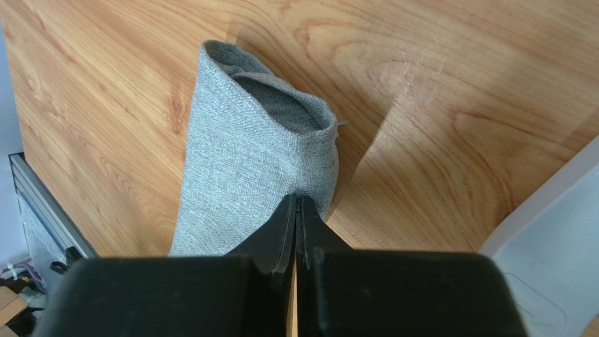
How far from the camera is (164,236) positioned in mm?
272

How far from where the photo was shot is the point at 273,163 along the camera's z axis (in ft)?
0.472

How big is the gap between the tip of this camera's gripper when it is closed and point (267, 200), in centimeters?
1.4

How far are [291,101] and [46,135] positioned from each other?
0.397 m

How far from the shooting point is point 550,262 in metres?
0.089

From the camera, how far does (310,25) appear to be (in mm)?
133

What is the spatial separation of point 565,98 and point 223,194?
0.154 metres

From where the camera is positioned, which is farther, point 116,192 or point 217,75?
point 116,192

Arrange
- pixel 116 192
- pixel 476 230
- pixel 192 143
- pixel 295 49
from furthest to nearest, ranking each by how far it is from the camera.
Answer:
1. pixel 116 192
2. pixel 192 143
3. pixel 295 49
4. pixel 476 230

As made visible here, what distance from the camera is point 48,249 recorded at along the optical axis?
52.5cm

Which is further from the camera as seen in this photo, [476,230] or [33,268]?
[33,268]

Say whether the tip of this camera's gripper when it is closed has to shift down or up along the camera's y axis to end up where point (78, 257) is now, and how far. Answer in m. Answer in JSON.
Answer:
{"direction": "down", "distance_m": 0.115}

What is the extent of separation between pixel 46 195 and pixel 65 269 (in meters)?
0.118

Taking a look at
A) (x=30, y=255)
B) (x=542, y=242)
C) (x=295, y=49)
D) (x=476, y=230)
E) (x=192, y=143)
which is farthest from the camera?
(x=30, y=255)

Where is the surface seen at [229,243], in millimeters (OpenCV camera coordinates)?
(-41, 47, 185)

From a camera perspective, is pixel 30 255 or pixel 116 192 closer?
pixel 116 192

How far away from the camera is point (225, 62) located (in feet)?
0.495

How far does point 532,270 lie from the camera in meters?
0.091

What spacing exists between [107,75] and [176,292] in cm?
27.3

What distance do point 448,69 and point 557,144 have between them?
0.042m

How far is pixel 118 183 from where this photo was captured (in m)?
0.296

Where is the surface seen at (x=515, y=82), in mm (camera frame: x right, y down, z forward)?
(72, -28, 97)

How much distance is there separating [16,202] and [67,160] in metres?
0.340

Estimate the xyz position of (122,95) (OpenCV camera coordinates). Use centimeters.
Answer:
(-14.0, -5.9, 24.3)

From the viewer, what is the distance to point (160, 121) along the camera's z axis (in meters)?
0.221

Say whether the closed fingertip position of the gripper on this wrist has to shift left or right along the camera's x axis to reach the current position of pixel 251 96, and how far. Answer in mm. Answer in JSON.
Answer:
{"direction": "left", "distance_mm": 19}

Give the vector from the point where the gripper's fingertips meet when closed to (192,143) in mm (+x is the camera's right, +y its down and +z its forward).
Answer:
(-60, -31, 27)
